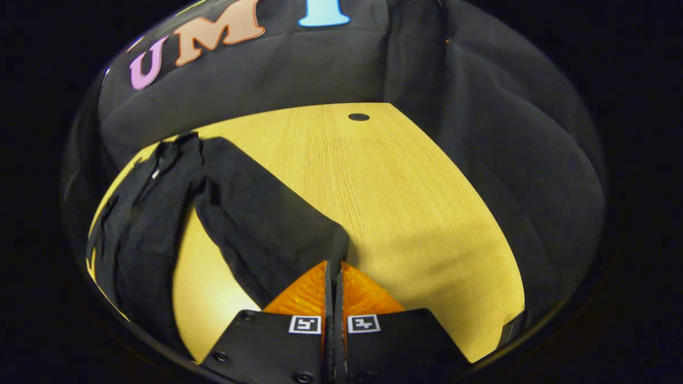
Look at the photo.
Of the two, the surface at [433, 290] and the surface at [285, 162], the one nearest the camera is the surface at [433, 290].
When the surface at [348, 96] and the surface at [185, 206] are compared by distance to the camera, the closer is the surface at [185, 206].
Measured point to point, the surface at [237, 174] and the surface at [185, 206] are 11.1 centimeters apart.
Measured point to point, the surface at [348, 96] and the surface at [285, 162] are 46.0 centimeters apart.
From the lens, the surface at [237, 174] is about 27.9 centimeters away.
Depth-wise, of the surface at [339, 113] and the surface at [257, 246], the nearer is the surface at [257, 246].
